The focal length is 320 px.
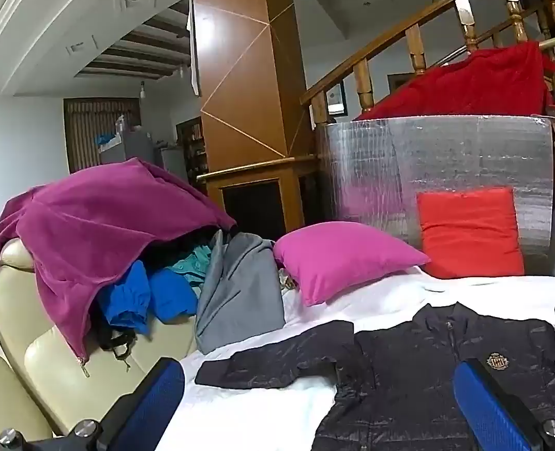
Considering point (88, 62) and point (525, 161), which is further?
point (88, 62)

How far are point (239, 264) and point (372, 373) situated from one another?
585mm

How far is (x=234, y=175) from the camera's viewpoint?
132.2cm

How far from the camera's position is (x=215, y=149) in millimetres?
1346

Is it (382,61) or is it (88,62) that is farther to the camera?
(382,61)

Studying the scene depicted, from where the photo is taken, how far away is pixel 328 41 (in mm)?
4097

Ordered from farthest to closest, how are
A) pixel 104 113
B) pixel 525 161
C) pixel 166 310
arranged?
pixel 104 113, pixel 525 161, pixel 166 310

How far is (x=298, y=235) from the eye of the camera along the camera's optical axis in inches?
39.63

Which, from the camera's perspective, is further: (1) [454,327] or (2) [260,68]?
(2) [260,68]

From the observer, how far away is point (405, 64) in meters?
3.816

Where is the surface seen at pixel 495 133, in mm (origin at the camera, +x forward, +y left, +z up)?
(1031, -858, 412)

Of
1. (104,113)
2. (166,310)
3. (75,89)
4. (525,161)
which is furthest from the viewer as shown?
(104,113)

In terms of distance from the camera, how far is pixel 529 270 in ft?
3.485

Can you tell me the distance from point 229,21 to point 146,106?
4382 millimetres

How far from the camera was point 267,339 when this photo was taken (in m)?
0.824

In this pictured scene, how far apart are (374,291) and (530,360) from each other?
51.1cm

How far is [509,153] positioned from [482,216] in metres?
0.309

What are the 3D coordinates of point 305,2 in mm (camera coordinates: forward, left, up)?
(2984, -219, 2578)

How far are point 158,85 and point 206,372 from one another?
545.7cm

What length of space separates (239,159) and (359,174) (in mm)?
513

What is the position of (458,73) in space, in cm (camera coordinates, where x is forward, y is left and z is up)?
(105.8, -71.3, 66.4)

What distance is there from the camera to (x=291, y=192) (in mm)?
1257

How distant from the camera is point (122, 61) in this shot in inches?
144.22
